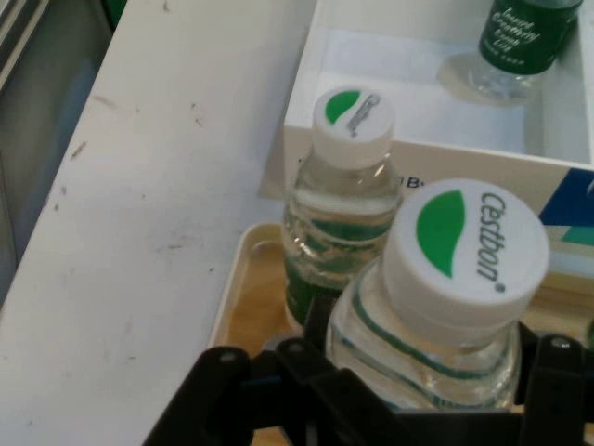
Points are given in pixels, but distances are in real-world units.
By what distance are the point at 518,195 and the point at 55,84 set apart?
69.8cm

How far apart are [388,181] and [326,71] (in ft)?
0.929

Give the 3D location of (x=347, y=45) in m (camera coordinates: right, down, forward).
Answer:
(0.045, -0.161, 0.514)

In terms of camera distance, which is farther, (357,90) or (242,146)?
(242,146)

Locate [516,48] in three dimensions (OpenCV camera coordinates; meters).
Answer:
(0.165, -0.131, 0.428)

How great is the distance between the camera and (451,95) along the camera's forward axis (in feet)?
1.581

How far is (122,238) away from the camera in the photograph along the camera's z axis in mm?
408

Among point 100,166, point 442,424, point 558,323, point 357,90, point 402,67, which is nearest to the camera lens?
point 442,424

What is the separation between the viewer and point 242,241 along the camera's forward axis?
0.389 meters

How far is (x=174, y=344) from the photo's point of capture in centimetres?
36.5

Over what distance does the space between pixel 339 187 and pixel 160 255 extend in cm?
20.7

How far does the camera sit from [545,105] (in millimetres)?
466

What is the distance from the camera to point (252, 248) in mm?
399

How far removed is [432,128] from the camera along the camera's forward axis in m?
0.461

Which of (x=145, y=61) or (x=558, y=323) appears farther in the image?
(x=145, y=61)

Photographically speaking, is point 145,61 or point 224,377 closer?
point 224,377

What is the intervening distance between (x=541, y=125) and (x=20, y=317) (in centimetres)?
41.7

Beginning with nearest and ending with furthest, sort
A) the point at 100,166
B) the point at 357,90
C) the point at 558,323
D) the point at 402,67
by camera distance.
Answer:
the point at 357,90, the point at 558,323, the point at 100,166, the point at 402,67

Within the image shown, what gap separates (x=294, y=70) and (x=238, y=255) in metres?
0.201

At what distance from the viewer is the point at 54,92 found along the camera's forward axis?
82.5 cm

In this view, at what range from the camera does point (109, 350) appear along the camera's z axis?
1.190ft

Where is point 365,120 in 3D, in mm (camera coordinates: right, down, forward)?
(26, -39, 213)

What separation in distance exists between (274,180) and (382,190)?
8.11 inches
